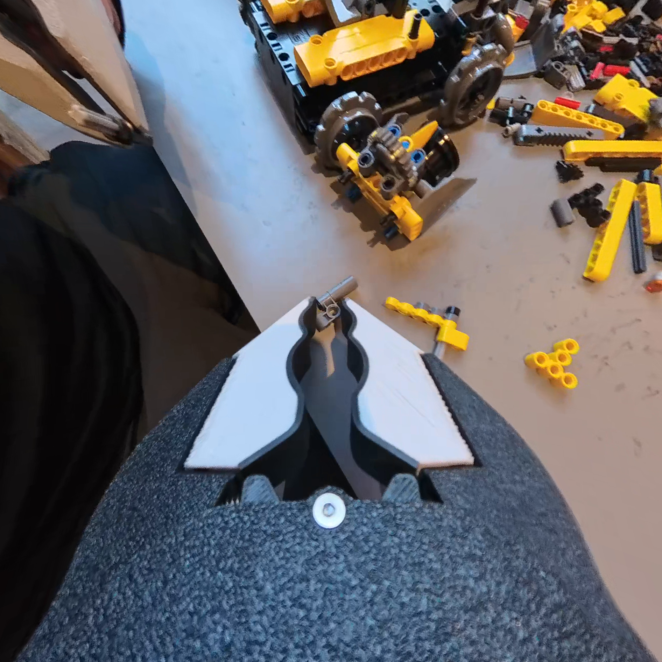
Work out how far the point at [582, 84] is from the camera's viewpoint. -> 7.5in
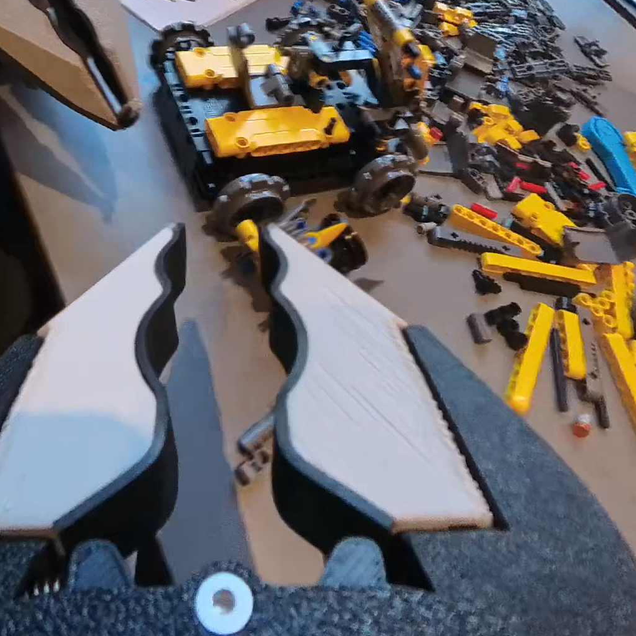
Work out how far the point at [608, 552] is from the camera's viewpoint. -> 2.8in
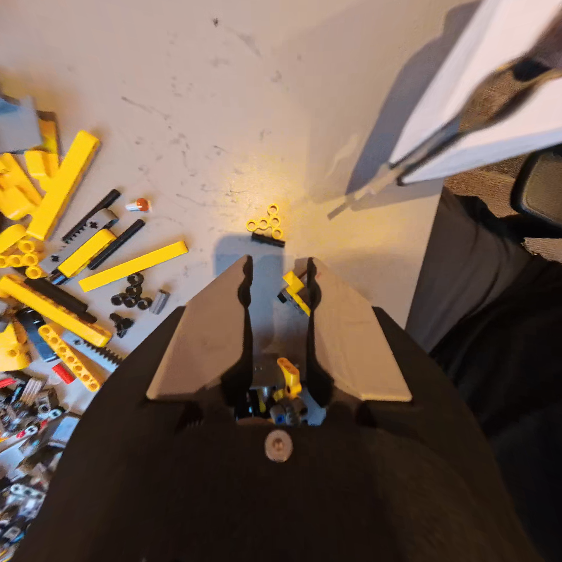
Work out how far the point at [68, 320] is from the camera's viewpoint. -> 6.1in
